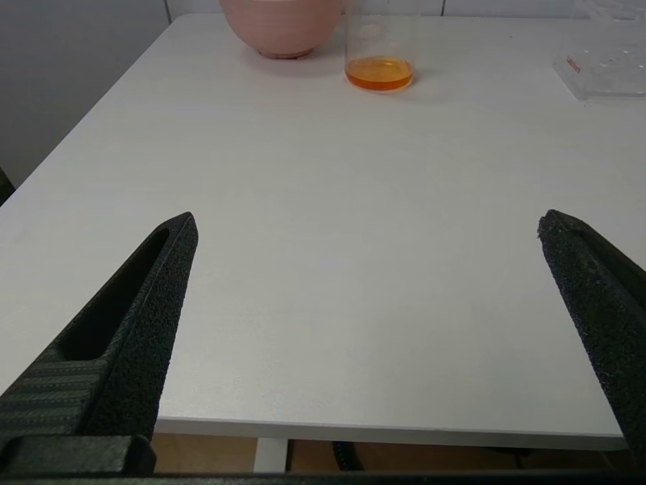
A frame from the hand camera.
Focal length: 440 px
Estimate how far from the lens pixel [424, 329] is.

9.8 in.

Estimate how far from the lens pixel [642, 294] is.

3.3 in.

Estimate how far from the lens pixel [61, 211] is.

13.0 in.

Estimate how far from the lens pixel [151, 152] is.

15.0 in.

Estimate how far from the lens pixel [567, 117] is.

15.8 in.

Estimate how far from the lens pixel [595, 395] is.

8.5 in.

